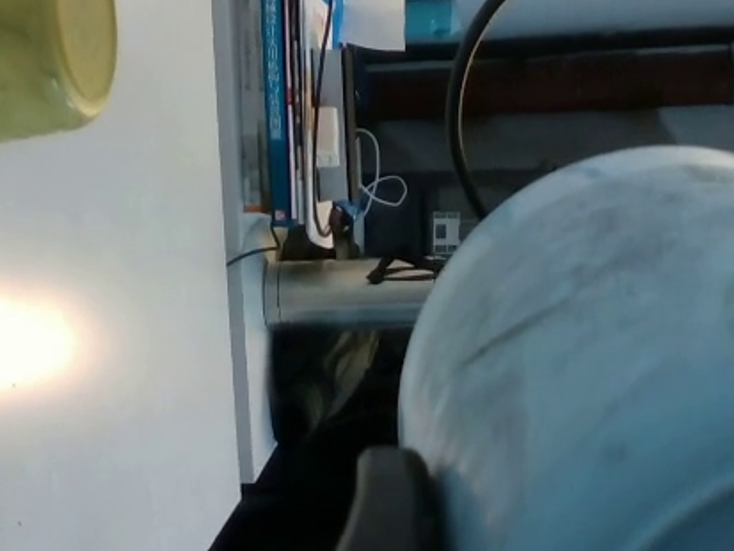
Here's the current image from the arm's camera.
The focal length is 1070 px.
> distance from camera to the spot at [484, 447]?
9.9 cm
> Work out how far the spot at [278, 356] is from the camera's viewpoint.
119.5 cm
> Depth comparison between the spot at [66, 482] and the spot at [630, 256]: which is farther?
the spot at [66, 482]
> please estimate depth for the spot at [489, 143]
281.9 cm
